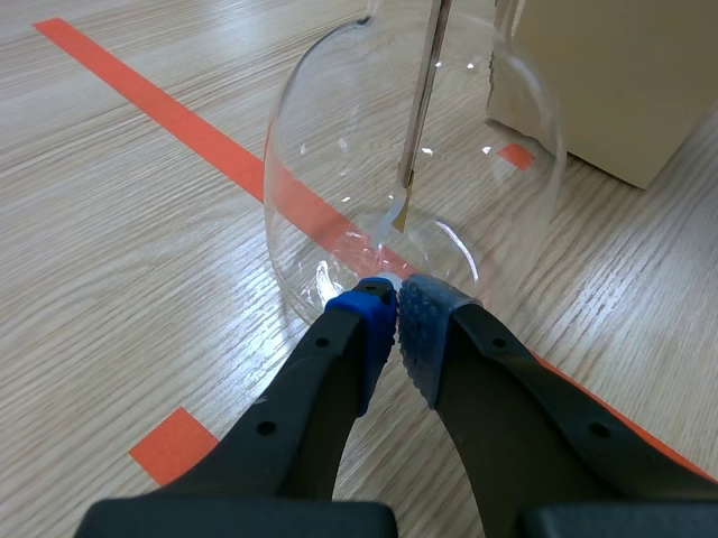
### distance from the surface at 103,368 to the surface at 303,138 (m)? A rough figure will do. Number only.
0.15

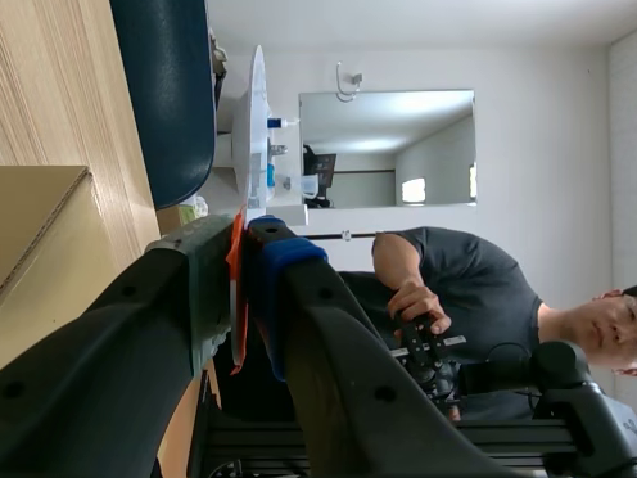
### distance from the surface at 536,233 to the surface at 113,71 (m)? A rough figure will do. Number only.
2.78

